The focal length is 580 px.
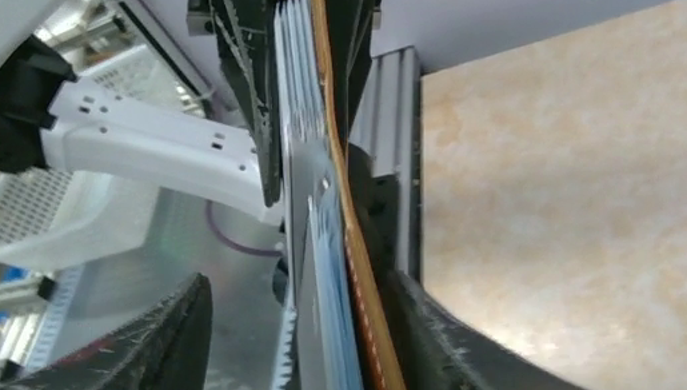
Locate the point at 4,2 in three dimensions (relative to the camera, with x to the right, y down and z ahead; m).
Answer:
(-0.201, -0.114, 0.331)

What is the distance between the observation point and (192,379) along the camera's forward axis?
10.2 centimetres

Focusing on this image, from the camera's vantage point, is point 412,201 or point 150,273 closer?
point 412,201

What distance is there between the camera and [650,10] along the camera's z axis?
23.95 inches

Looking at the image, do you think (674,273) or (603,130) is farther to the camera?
(603,130)

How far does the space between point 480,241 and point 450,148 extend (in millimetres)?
123

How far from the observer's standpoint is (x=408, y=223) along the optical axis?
1.889 ft

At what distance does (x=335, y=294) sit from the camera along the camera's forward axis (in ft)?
0.366

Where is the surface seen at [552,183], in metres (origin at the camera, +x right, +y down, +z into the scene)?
(0.190, -0.010, 0.535)

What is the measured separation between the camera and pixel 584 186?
519mm

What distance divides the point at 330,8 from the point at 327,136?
0.062 m

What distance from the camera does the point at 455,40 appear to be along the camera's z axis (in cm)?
73.2

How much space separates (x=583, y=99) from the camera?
57.6 centimetres

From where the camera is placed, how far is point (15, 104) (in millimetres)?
398

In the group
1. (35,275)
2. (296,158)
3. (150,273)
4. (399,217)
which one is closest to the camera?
(296,158)

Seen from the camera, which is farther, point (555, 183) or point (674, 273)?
point (555, 183)

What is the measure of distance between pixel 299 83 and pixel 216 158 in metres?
0.299

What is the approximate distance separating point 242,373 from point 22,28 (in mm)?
358

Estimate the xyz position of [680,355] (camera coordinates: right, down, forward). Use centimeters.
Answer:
(23.3, 11.2, 40.7)

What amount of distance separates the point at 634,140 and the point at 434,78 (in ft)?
0.803

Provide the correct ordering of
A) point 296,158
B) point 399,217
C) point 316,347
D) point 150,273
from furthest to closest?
1. point 150,273
2. point 399,217
3. point 296,158
4. point 316,347

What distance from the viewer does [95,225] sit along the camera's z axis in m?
0.652
